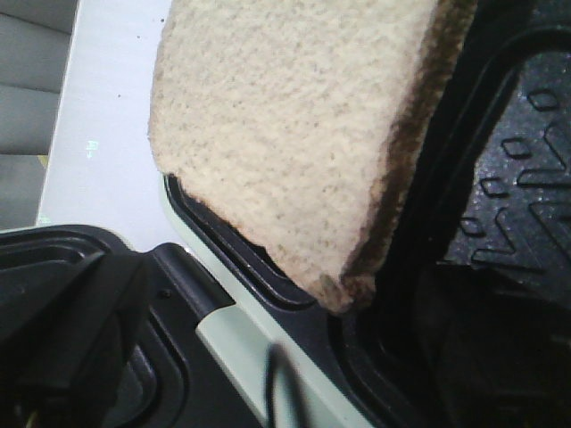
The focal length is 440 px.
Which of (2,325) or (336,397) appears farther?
(336,397)

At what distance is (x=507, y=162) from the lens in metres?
0.114

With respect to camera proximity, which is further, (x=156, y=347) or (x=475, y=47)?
(x=156, y=347)

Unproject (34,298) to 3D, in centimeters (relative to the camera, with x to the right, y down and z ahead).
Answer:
(-4.7, 1.9, 8.2)

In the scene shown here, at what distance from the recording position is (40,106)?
865 millimetres

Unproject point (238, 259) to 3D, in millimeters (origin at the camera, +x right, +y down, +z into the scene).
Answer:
(-20, 28, 188)

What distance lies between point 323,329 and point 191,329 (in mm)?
55

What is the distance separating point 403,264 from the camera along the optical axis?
5.27 inches

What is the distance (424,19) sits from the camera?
0.352 feet

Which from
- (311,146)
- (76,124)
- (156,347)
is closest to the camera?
(311,146)

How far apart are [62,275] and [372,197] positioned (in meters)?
0.077

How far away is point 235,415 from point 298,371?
2.6 centimetres

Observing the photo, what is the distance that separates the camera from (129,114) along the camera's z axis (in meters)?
0.386

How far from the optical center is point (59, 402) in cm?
6.6

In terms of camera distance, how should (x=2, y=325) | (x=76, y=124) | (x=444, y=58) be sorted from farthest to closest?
(x=76, y=124) > (x=444, y=58) > (x=2, y=325)

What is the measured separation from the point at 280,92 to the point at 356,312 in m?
0.077

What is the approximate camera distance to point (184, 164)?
0.618 ft

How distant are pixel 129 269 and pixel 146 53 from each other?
31.3 centimetres

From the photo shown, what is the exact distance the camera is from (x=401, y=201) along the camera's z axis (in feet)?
0.409

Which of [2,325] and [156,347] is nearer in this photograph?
[2,325]

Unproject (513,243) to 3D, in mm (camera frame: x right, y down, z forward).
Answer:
(58, 13, 113)

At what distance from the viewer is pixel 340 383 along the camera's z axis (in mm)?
147

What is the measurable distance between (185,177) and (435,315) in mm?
124
